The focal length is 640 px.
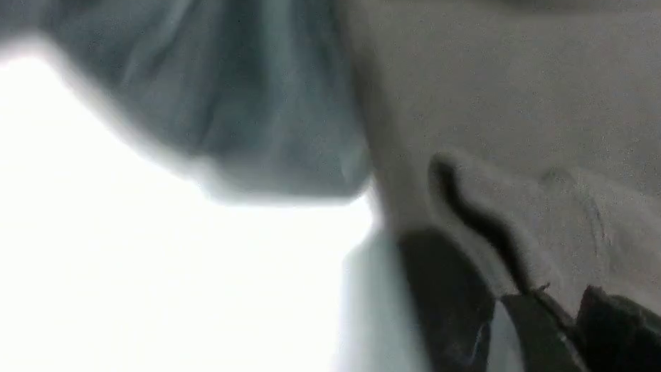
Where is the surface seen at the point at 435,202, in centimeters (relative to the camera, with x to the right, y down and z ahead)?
(3.5, 0.5, 21.6)

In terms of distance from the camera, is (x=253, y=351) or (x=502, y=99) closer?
(x=253, y=351)

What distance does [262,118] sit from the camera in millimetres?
209

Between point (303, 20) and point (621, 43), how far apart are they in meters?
0.131

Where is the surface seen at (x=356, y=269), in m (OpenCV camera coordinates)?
(0.008, 0.026, 0.200)

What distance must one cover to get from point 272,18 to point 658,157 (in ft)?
0.496

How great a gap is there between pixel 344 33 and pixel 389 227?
0.076 meters

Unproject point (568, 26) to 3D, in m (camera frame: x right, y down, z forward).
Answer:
(0.095, -0.064, 0.260)

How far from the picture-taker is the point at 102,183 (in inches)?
7.72

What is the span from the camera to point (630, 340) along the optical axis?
10.0 centimetres

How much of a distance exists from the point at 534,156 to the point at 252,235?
106 millimetres

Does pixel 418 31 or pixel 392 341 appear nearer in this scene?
pixel 392 341

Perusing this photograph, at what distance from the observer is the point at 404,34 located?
241 millimetres

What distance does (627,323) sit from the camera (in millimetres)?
104

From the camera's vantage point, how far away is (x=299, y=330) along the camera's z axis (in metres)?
0.188

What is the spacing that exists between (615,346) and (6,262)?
15.7cm

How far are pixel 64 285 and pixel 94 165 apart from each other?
0.039 metres

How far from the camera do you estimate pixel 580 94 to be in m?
0.247

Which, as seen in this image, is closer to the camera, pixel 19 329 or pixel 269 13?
pixel 19 329

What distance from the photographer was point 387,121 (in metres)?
0.224

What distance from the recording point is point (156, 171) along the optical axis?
20.1cm
